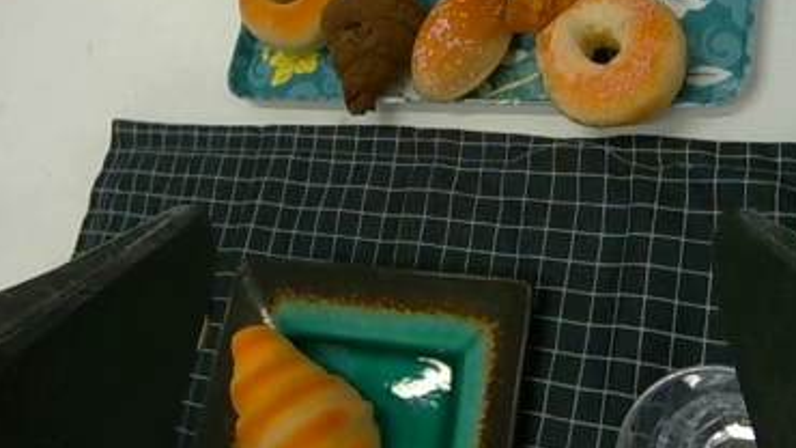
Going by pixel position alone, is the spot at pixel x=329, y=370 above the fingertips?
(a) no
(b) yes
a
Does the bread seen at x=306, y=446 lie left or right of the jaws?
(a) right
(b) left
b
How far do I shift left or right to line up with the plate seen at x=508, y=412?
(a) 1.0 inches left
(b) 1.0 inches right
b
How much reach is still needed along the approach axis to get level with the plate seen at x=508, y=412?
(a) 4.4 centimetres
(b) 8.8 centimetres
b
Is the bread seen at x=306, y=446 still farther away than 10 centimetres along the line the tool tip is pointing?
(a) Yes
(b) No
b
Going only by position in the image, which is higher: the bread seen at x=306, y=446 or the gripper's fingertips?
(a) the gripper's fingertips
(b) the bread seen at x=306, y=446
a
